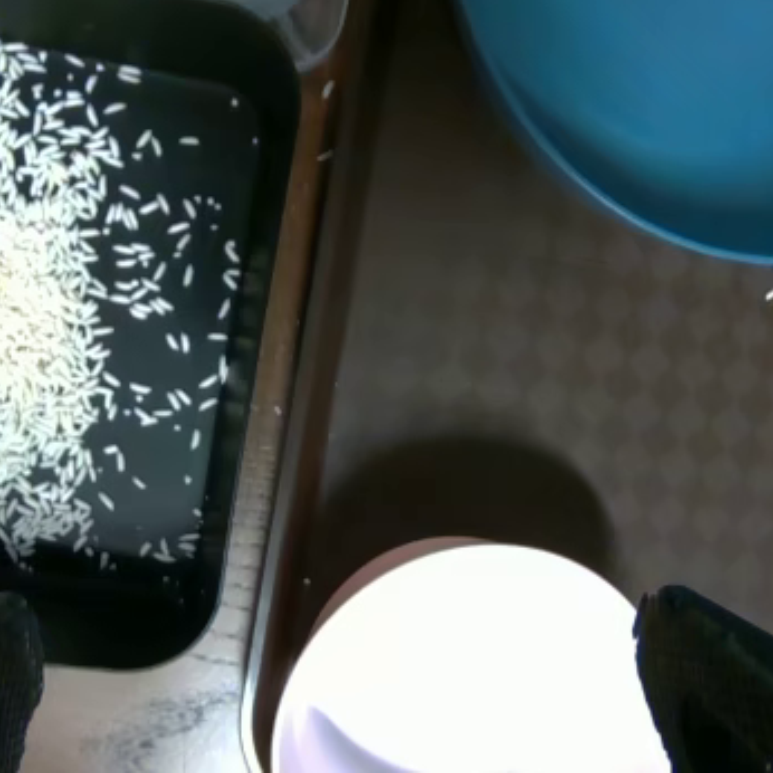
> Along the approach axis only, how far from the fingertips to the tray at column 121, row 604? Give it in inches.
4.2 inches.
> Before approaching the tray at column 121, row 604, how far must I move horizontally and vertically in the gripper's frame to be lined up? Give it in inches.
Left by 2.7 inches, then down by 3.9 inches.
